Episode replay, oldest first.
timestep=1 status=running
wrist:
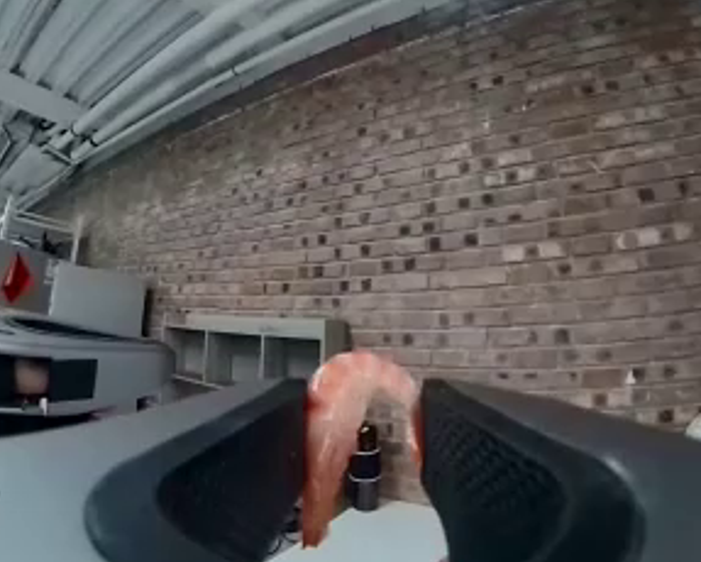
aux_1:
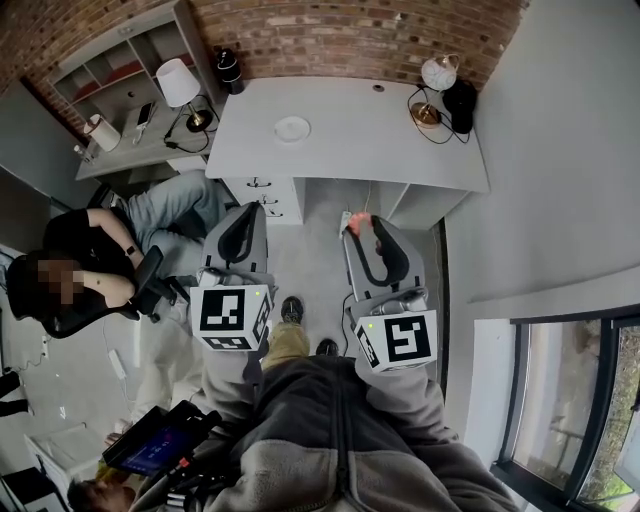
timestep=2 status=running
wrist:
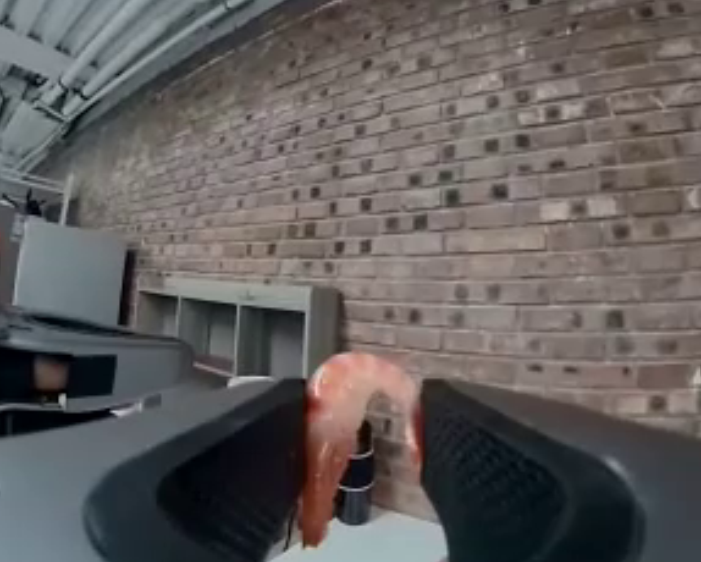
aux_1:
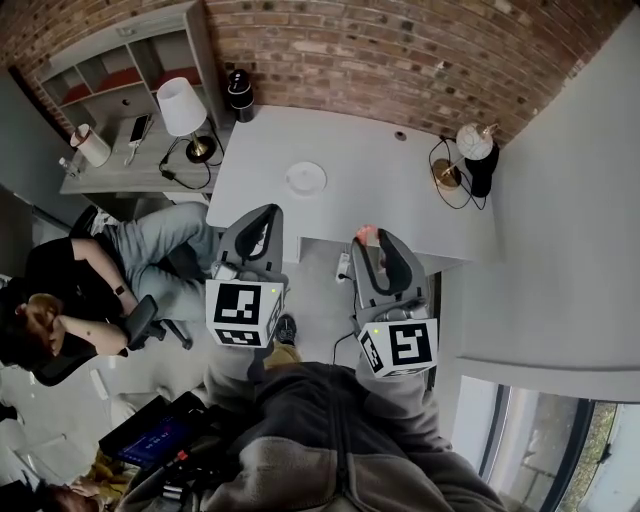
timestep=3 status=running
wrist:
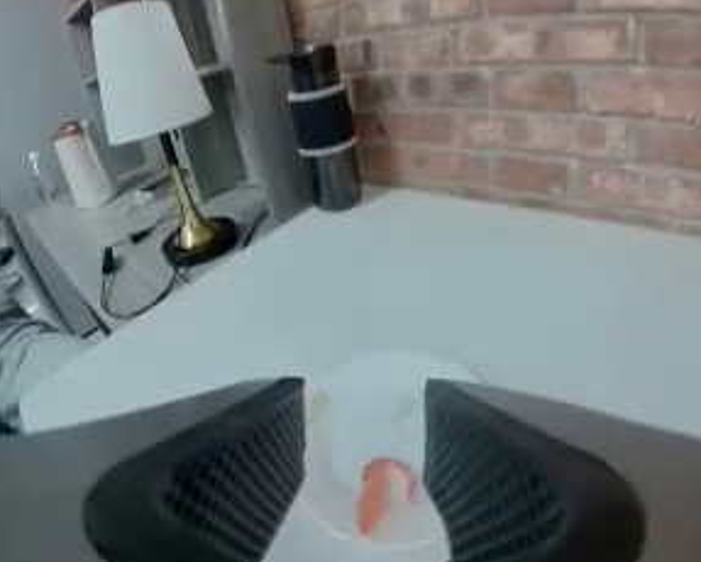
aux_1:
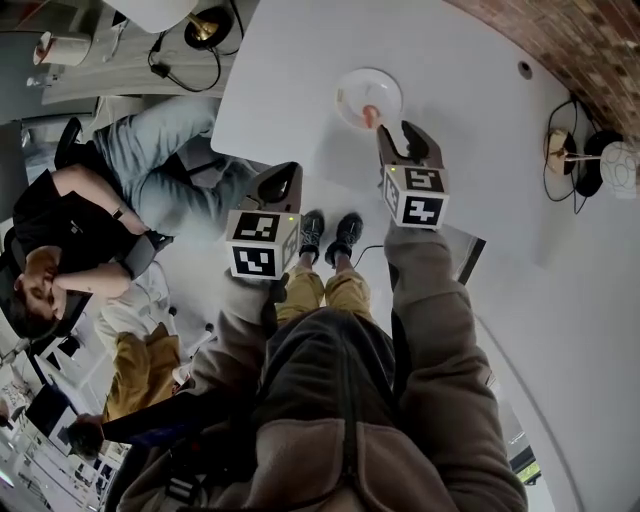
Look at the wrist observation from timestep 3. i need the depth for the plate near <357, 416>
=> roughly 28.0 cm
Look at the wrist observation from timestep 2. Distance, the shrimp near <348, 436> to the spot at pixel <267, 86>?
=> roughly 142.9 cm
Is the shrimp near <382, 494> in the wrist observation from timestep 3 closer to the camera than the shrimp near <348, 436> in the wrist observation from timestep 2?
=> no
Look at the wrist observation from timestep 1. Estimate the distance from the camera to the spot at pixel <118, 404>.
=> roughly 17.1 cm
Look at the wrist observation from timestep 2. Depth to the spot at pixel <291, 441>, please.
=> roughly 10.8 cm
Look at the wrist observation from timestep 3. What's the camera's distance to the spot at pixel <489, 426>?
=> roughly 8.5 cm
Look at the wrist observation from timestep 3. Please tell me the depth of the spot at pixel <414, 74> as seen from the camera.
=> roughly 47.0 cm
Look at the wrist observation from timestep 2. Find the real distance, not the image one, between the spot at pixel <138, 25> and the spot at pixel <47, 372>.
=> roughly 226.7 cm
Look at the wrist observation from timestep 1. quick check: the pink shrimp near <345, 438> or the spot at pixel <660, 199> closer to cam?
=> the pink shrimp near <345, 438>
